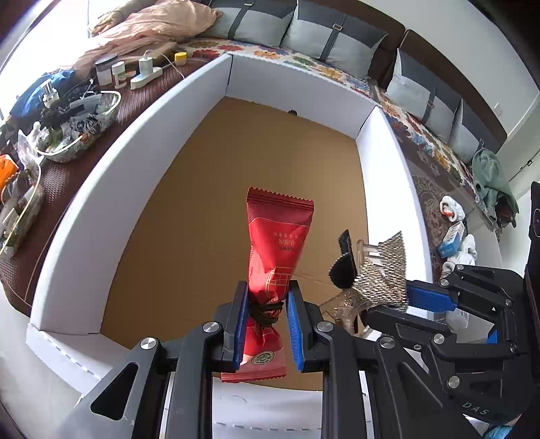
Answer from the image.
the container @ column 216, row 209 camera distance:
23.9 cm.
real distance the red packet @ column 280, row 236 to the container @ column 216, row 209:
14.6 cm.
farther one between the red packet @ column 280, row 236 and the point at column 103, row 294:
The point at column 103, row 294.
